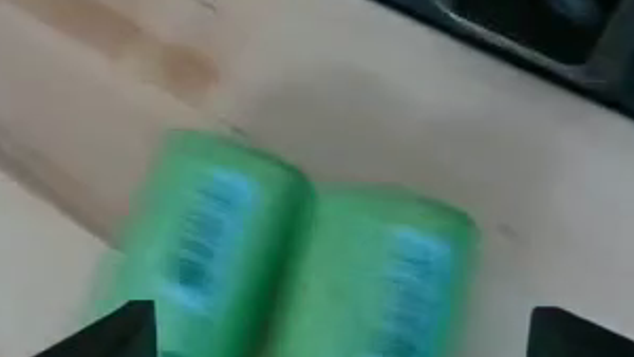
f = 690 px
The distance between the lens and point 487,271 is 153 millimeters.
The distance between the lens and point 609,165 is 157 millimeters.
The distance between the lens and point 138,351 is 92 millimeters.
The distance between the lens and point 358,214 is 134 millimeters.
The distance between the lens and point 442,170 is 163 millimeters.
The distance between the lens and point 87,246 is 169 millimeters.
